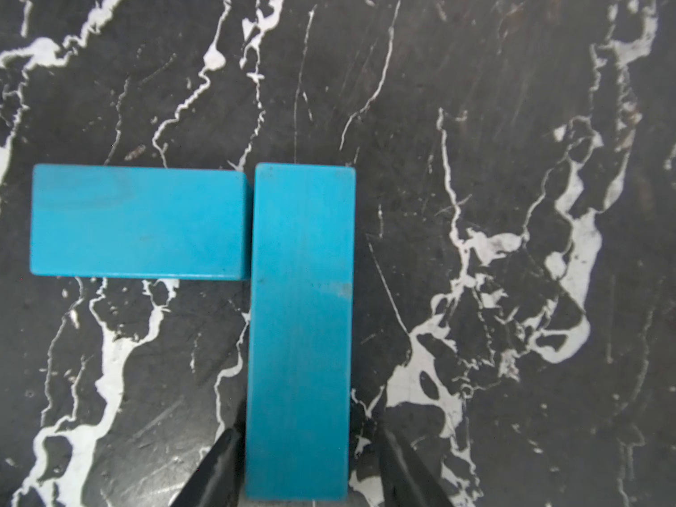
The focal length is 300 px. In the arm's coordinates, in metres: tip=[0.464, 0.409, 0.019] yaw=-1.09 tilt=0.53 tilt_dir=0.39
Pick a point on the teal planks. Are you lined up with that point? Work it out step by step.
Teal planks: pixel (138, 222)
Going straight down, the gripper lands at: (315, 443)
Error right in the image ≈ -0.049 m
Error up in the image ≈ 0.062 m
Image right, in the arm's axes = (cos(yaw), sin(yaw)) = (cos(-1.09), sin(-1.09)) = (0.462, -0.887)
Image up, in the arm's axes = (-sin(yaw), cos(yaw)) = (0.887, 0.462)
Move = error right · image right + error up · image up = -0.049 · (0.462, -0.887) + 0.062 · (0.887, 0.462) = (0.032, 0.072) m
New position = tip + move = (0.464, 0.409) + (0.032, 0.072) = (0.496, 0.481) m
Distance to move = √(0.032² + 0.072²) = 0.079 m
Lined up (within 0.02 m)? 0.079 ≥ 0.02, so no
